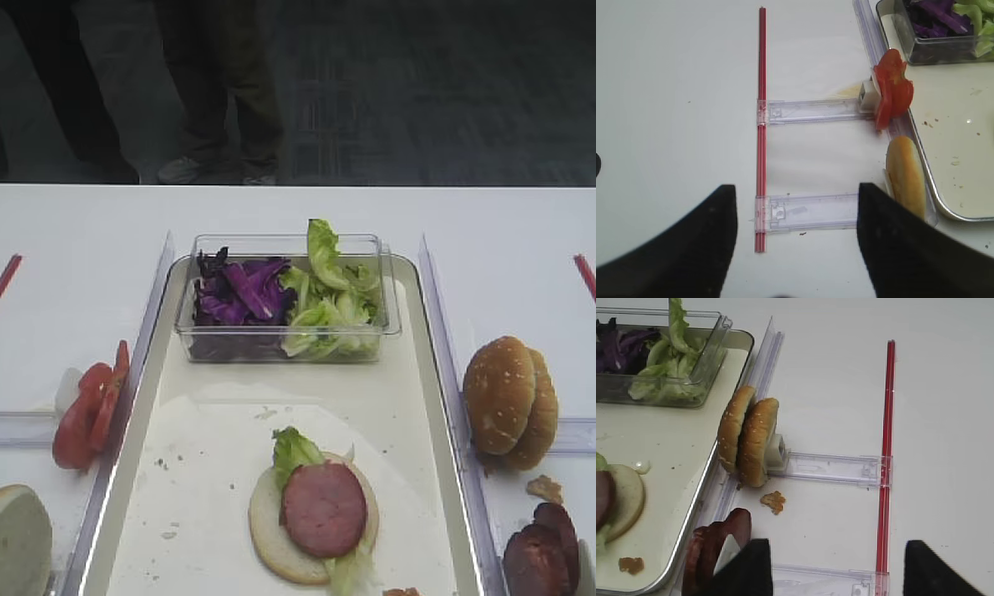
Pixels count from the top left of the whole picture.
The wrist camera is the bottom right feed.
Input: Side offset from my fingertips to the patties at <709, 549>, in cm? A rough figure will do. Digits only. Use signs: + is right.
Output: -10
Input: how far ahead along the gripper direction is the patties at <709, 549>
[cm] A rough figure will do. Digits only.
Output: 15
